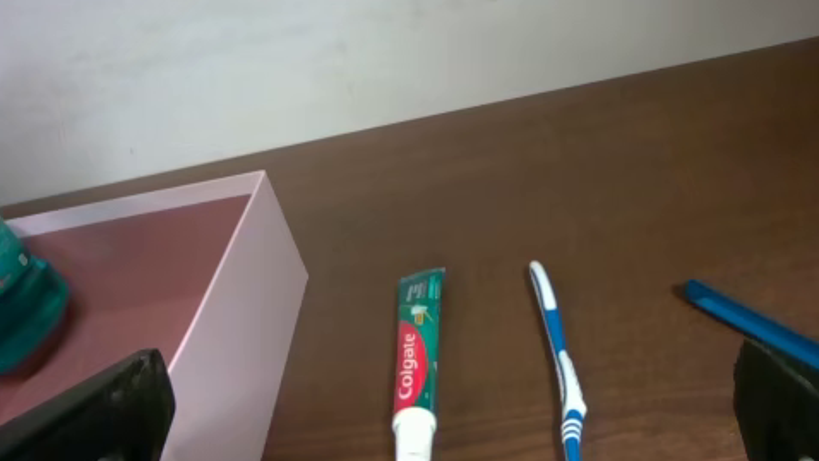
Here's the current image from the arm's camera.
Question: If you cropped inward from the left edge of this photo, which would be cut off first, the toothpaste tube at column 420, row 287 or the blue-white toothbrush at column 573, row 405?
Answer: the toothpaste tube

Question: If the toothpaste tube at column 420, row 287 rolls and bumps the blue-white toothbrush at column 573, row 405, does the blue-white toothbrush at column 573, row 405 get pushed right or left as the camera sees it?
Answer: right

